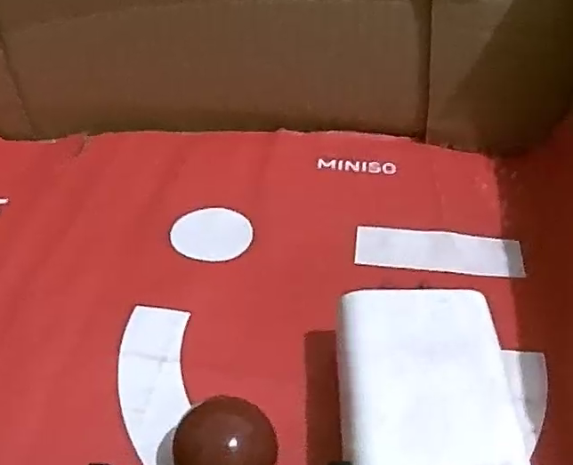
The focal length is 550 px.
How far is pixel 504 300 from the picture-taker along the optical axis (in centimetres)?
18.3

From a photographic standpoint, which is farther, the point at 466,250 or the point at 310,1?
the point at 310,1

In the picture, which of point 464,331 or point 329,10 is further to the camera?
point 329,10

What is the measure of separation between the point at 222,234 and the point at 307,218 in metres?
0.035

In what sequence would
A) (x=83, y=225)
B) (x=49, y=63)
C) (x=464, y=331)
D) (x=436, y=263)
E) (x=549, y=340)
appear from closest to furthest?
(x=464, y=331)
(x=549, y=340)
(x=436, y=263)
(x=83, y=225)
(x=49, y=63)

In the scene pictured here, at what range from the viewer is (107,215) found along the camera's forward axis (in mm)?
226

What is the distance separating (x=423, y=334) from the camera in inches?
5.50

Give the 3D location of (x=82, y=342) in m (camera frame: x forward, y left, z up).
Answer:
(0.172, 0.069, -0.036)

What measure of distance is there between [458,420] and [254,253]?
0.107 meters

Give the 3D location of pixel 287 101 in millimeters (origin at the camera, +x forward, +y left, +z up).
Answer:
(257, -2, 63)

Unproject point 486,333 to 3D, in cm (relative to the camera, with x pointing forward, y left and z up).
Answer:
(13.9, -5.4, -2.5)

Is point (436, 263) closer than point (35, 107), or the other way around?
point (436, 263)

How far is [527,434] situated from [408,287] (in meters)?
0.068

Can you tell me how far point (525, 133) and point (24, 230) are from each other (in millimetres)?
234

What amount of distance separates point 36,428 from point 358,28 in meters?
0.202

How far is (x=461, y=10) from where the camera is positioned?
0.694ft

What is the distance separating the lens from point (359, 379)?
5.11 inches

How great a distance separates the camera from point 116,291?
0.191 metres

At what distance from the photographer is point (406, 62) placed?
0.769 ft

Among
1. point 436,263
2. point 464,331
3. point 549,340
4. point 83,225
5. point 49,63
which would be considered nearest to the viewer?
point 464,331

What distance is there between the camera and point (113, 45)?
0.823 ft

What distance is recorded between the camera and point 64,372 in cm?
16.2

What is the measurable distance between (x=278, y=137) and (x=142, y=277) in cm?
10.5
